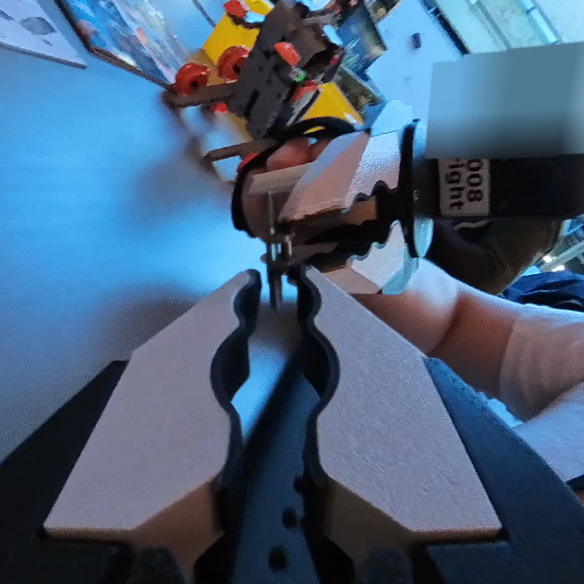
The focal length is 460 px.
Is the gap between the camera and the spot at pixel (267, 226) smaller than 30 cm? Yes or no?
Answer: yes
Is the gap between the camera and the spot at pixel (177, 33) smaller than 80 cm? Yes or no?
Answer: yes
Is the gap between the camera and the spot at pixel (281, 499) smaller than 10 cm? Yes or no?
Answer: no
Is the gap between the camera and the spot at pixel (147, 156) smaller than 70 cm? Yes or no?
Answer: yes
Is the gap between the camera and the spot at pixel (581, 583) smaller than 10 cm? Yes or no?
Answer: yes
